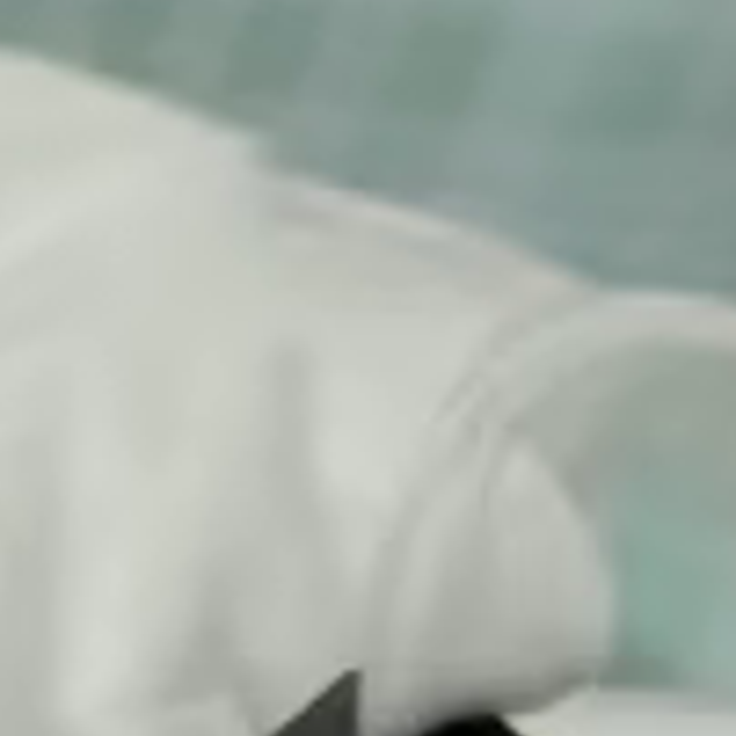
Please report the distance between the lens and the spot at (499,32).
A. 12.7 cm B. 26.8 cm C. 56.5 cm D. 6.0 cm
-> C
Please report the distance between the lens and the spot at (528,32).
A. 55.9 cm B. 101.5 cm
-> A
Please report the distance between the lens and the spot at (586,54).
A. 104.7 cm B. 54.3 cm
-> B
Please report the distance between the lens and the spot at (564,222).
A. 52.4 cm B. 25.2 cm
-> A
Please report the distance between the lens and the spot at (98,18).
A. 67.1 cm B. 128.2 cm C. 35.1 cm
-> A
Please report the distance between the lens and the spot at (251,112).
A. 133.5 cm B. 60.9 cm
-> B
